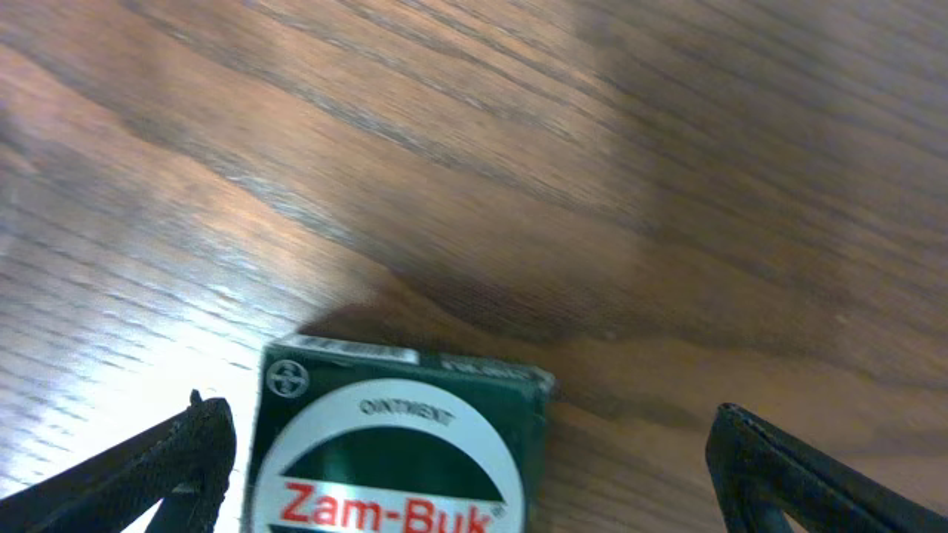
Compared with the jaws, is the green ointment box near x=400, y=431 on the left or the right?
=> Left
Depth to the green ointment box, please. Use cm.
=> 9.9 cm
